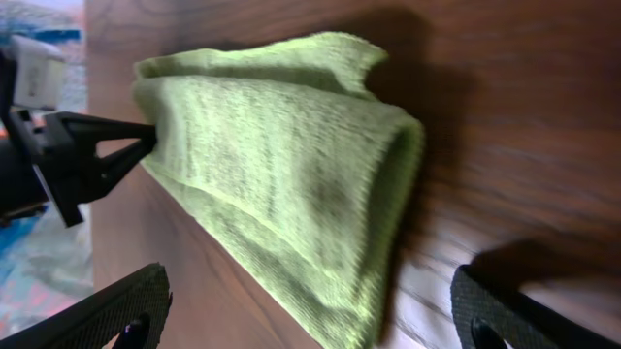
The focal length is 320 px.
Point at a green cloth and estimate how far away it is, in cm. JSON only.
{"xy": [281, 112], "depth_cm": 12.8}
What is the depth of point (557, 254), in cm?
7.5
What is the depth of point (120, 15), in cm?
42.2
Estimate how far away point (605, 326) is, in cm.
6.9
